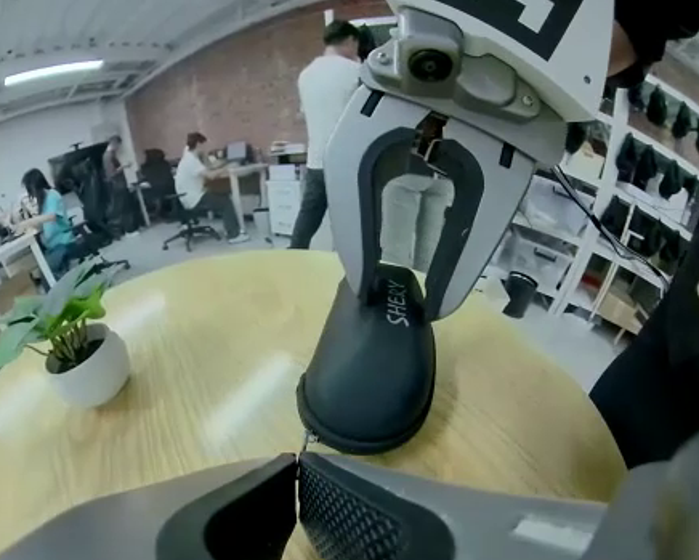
### Say how far point (260,215) is from point (153,159). (in metres)
1.52 meters

### the depth at point (460,280)? (in metres)
0.13 meters

### Which is further into the scene, point (143,129) or point (153,159)?
point (143,129)

### Estimate the distance between the camera and point (260,215). (in metres)
2.76 meters

### Compute the norm of the vector from point (143,129) to point (284,321). (in metres)
5.79 meters

### From the camera, how far is point (284,321)? (in metres)
0.21 meters

### What is the distance between the camera and point (117,132)? (in metres)
3.28 meters

### Tell me how far into the scene point (217,145) sits, measured from the camera. (in metres)
3.11 meters

